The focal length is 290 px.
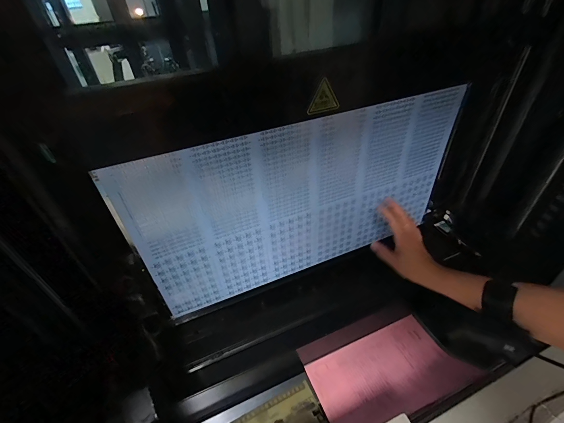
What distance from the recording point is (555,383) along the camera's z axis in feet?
1.444

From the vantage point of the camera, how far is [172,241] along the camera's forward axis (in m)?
0.458

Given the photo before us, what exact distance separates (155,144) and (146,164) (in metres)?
0.336

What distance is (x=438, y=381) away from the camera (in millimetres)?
596

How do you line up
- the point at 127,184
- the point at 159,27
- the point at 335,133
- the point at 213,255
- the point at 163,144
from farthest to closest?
1. the point at 159,27
2. the point at 163,144
3. the point at 213,255
4. the point at 335,133
5. the point at 127,184

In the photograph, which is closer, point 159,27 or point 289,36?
point 289,36

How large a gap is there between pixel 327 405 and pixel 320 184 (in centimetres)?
44.4

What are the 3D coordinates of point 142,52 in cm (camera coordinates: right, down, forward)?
(-61.3, -69.8, 127.5)

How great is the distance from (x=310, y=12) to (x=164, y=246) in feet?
2.508

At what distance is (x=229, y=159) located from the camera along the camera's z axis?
414mm

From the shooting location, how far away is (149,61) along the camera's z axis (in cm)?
118.6

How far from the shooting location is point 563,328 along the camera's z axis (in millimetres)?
349

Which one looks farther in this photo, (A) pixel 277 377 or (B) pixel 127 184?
(A) pixel 277 377

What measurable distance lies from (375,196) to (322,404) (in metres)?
0.435

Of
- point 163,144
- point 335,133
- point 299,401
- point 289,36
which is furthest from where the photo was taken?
point 289,36

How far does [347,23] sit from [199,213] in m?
0.651

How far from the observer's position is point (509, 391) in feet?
1.491

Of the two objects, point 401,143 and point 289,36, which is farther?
point 289,36

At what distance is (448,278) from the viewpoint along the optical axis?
1.504 feet

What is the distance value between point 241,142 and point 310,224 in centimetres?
22.9

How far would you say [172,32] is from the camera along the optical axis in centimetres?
119.0

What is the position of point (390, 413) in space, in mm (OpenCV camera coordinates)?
(211, 393, 562)

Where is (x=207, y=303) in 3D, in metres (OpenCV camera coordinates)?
(-0.149, 0.184, 0.581)
